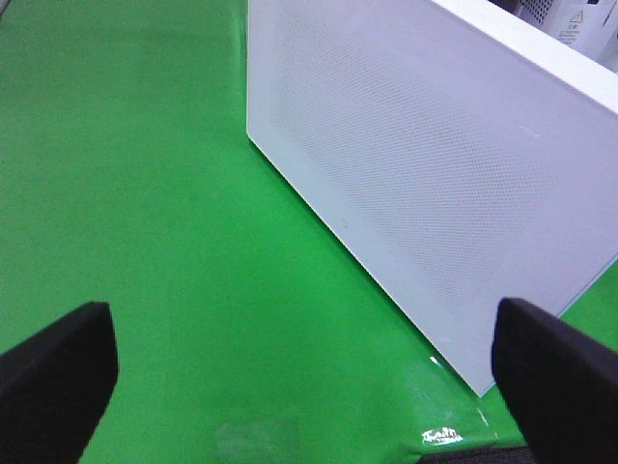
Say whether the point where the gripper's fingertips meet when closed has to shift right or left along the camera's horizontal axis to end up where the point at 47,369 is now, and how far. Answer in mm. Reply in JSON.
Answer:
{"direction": "left", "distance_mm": 49}

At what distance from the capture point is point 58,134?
49.0cm

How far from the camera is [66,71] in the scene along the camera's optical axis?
55.8 cm

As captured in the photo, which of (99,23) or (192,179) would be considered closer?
(192,179)

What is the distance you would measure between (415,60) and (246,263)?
223 mm

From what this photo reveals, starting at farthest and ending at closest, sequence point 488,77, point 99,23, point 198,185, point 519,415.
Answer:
1. point 99,23
2. point 198,185
3. point 488,77
4. point 519,415

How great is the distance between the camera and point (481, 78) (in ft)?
0.760

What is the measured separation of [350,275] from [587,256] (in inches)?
8.24

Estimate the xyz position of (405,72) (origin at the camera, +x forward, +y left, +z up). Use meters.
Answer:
(0.272, -0.056, 0.079)

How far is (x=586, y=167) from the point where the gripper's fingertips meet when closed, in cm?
15.5

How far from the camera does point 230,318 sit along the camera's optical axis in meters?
0.374

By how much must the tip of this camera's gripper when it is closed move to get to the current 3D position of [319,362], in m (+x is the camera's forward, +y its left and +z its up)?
(0.235, -0.009, -0.081)

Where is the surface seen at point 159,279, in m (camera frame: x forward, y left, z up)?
(0.391, 0.121, -0.056)

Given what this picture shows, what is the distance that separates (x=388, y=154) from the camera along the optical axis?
1.027ft

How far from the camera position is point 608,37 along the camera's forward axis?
1.331 ft

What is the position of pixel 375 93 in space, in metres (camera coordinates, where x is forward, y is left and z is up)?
(0.301, -0.043, 0.074)

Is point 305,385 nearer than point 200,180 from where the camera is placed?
Yes

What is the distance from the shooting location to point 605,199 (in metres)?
0.204

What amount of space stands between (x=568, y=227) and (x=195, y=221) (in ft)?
0.999

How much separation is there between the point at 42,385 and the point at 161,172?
39.5cm

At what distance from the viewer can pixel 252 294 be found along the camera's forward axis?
388 mm

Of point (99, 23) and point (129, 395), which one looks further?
point (99, 23)

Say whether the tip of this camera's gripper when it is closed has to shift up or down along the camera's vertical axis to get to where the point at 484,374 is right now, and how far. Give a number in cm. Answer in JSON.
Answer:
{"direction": "down", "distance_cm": 7.8}

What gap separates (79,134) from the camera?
49.2 centimetres

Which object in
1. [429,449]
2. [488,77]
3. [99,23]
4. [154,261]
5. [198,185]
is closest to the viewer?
[488,77]

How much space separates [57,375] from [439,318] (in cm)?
28.8

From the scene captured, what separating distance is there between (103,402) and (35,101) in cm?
50.3
